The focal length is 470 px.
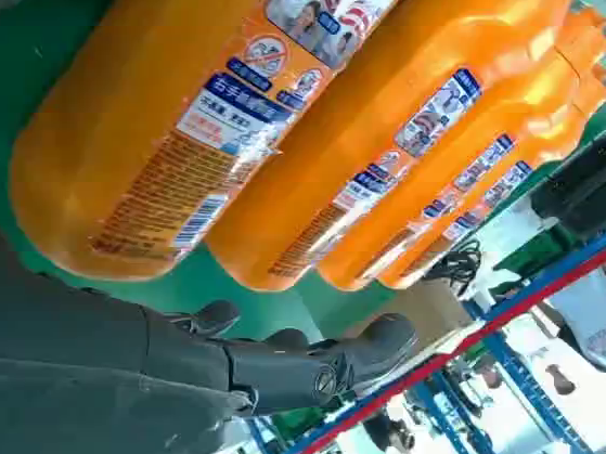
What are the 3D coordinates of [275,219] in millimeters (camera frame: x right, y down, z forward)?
(-16, -5, 276)

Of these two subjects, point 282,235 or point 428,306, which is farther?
point 428,306

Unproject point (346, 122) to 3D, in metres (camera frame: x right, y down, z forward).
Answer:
(0.023, -0.056, 0.250)

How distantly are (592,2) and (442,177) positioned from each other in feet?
0.50

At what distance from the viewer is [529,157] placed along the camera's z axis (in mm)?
420

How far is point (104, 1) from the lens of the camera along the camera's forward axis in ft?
0.56

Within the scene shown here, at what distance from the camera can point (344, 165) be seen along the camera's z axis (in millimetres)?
260

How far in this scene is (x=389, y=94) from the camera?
0.789ft

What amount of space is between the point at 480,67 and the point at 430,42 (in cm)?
3.2

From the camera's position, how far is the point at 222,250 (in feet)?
0.96

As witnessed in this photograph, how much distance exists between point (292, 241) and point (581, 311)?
2.50 m

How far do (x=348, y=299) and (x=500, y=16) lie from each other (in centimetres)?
54.2

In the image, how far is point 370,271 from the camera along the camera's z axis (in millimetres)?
396

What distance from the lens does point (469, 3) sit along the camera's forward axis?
0.718 feet

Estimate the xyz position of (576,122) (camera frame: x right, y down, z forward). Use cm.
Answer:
(23.6, -9.0, 40.5)

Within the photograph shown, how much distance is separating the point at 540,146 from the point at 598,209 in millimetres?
508

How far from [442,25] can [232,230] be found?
0.16 meters

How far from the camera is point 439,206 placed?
1.205ft

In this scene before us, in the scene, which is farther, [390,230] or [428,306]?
[428,306]

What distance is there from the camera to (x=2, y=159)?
7.86 inches
